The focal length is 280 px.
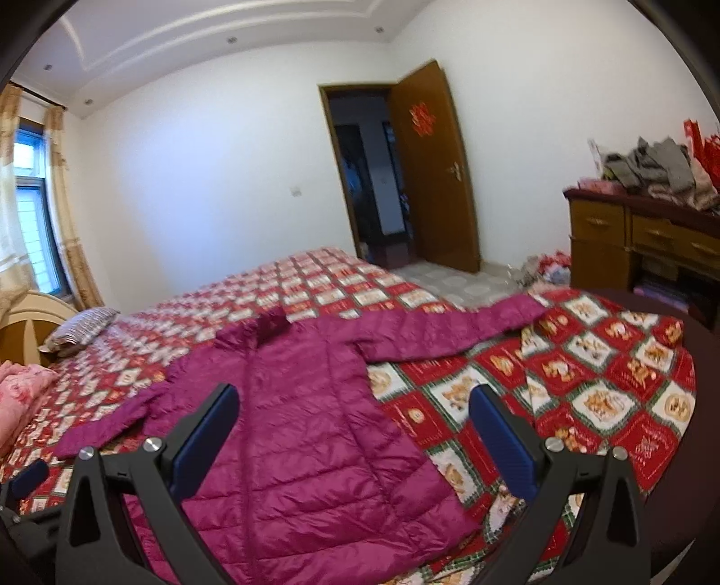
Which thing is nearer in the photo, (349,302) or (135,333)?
(349,302)

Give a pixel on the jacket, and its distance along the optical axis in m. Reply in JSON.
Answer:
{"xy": [306, 432], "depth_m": 0.323}

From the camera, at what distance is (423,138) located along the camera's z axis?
7.213 ft

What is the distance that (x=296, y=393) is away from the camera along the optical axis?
0.391 meters

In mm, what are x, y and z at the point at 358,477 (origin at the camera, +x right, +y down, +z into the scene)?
(6, 177, 255)

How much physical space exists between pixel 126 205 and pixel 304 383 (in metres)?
2.472

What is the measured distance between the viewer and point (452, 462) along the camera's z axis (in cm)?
25.1

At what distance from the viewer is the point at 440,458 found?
10.23 inches

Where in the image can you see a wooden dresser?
(644, 243)

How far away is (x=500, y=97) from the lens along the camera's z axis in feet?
4.300

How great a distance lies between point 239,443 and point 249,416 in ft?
0.176

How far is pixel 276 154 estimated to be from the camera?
211.2 centimetres

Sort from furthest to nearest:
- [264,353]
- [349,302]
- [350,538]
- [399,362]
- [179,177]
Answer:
[179,177] → [349,302] → [264,353] → [399,362] → [350,538]

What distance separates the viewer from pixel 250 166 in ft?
6.765

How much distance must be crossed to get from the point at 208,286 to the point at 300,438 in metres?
1.371

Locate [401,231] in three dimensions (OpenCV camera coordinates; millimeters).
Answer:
(790, -1278, 4326)

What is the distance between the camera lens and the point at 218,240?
2126mm

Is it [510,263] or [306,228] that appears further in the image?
[306,228]

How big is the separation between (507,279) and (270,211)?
208.3cm
